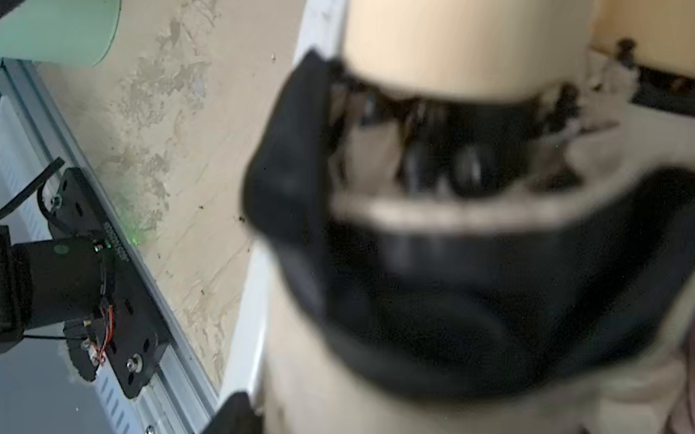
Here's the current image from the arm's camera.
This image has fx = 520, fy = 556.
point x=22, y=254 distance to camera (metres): 0.425
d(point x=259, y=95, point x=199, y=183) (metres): 0.086
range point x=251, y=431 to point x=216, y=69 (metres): 0.319
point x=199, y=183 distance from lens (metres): 0.394
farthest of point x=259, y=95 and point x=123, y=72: point x=123, y=72
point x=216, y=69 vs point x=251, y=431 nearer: point x=251, y=431
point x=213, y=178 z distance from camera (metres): 0.383
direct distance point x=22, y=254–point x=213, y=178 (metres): 0.163
